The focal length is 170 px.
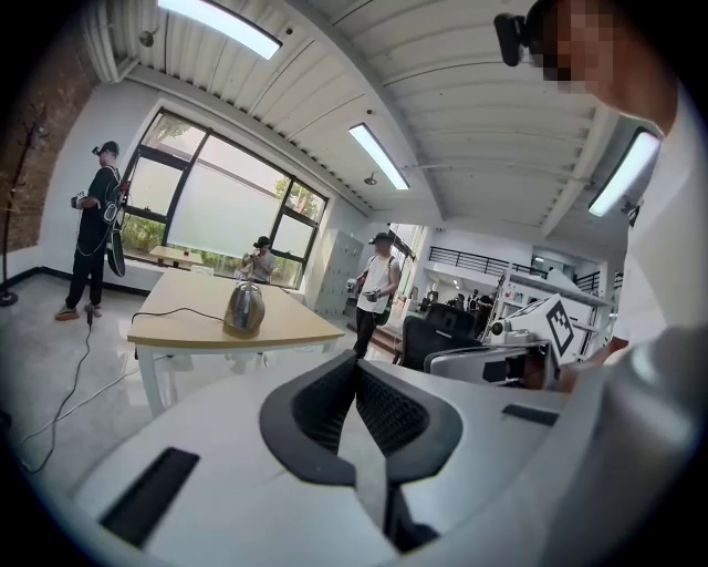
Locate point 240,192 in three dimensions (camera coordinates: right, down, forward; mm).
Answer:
(-1897, -1473, 2278)

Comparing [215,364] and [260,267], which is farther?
[260,267]

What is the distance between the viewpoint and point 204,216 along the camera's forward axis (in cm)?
196.7

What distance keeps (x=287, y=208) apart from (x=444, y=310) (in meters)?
3.12

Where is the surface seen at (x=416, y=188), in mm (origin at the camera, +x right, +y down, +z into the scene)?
(1091, -1614, 2628)

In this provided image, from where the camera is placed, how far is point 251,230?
8.606 ft

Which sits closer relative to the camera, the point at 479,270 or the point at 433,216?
the point at 433,216

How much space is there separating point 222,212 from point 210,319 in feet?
8.28

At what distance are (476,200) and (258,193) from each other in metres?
3.71

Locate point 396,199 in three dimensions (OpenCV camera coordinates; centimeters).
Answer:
(89.2, -170.9, 328.6)

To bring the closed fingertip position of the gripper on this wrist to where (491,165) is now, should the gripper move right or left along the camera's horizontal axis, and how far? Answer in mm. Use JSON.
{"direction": "right", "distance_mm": 1643}

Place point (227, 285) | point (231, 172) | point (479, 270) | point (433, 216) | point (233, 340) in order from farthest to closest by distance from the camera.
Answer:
point (479, 270) > point (433, 216) > point (231, 172) > point (227, 285) > point (233, 340)

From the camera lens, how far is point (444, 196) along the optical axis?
8.360ft

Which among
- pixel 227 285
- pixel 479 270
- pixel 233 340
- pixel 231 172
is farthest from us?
pixel 479 270

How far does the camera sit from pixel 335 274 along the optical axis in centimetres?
341.1

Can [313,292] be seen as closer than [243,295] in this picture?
No

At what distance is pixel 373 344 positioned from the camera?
2995 mm

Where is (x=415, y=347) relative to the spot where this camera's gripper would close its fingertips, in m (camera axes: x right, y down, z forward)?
(0.400, 0.395, 0.929)

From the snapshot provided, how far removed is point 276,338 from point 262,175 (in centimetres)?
304.2

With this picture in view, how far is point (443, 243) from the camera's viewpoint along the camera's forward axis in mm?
5730

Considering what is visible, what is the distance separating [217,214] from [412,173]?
312.7 centimetres

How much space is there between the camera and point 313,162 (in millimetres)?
2637

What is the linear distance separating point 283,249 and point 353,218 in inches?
71.68

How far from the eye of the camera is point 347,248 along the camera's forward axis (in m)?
3.47

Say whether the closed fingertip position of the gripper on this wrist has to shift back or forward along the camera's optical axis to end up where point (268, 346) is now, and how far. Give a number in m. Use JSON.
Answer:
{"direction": "forward", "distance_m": 0.515}

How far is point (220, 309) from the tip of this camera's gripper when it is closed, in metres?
0.91

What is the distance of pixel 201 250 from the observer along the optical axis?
2105 millimetres
